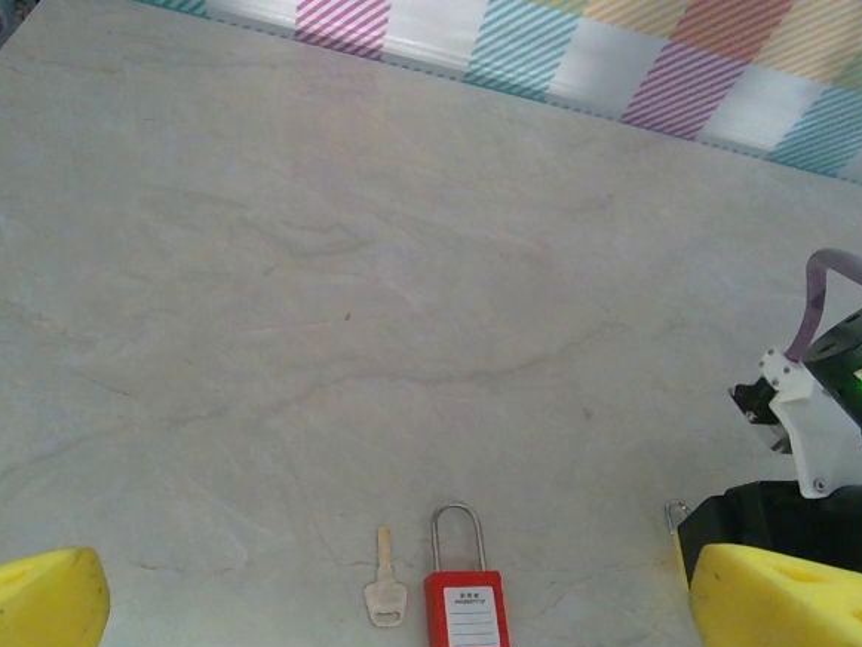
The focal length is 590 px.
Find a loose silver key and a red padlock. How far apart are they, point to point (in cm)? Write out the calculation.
Loose silver key: pixel (385, 588), depth ≈ 31.7 cm
Red padlock: pixel (468, 618), depth ≈ 29.9 cm
Difference in the image plane ≈ 4.4 cm
Depth difference = 31.7 − 29.9 = 1.8 cm
Straight-line distance = √(difference in the image plane² + depth difference²) = √(4.4² + 1.8²) = 4.8 cm
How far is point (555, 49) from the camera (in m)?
0.565
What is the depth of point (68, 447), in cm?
32.2
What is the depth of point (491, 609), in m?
0.304
